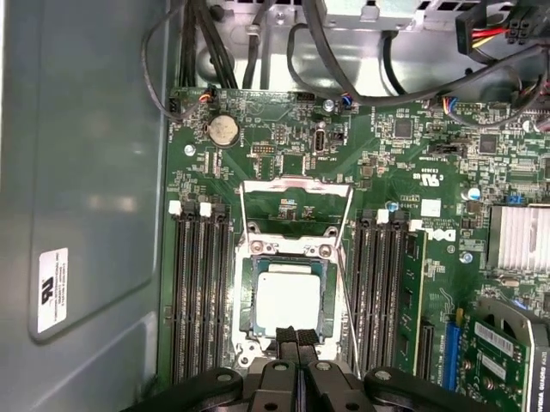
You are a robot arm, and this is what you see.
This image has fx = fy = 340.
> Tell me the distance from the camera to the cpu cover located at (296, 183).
23.2 centimetres.
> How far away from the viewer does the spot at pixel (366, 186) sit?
23.3 centimetres.
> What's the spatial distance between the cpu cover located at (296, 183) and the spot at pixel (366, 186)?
4.8 centimetres.
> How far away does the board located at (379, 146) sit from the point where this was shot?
23.3 centimetres.
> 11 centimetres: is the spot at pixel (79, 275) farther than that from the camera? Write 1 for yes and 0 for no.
1
